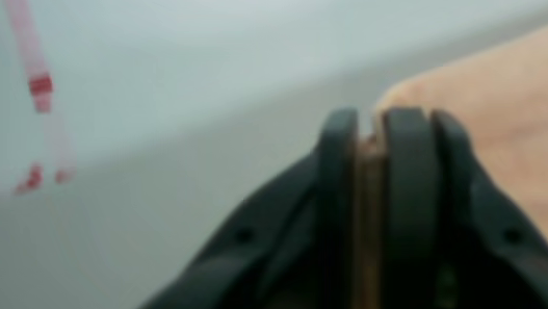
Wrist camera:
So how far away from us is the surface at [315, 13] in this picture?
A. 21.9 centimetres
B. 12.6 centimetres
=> A. 21.9 centimetres
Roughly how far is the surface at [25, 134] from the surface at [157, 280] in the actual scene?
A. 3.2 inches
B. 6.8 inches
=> A. 3.2 inches
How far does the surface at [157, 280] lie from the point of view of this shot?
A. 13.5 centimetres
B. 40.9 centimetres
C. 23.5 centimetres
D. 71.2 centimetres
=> C. 23.5 centimetres
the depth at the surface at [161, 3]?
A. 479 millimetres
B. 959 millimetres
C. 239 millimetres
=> C. 239 millimetres
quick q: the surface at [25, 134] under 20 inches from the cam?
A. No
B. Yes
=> B. Yes
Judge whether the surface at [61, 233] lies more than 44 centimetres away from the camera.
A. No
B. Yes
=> A. No
